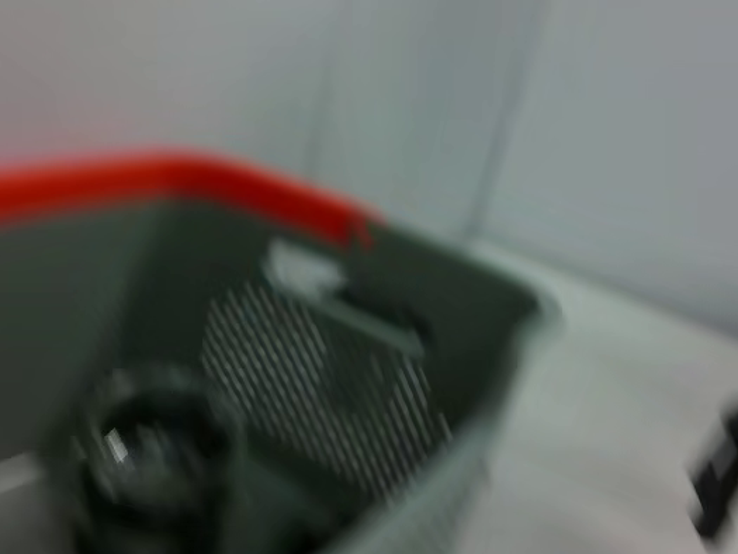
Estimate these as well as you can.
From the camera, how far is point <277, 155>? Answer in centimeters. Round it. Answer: 65 cm
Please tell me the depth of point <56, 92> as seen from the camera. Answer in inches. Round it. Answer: 18 in
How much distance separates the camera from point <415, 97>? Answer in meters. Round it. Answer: 0.80 m
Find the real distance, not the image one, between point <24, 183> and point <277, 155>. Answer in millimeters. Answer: 253 mm
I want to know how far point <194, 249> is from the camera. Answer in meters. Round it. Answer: 0.50 m
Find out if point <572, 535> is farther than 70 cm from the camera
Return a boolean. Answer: false
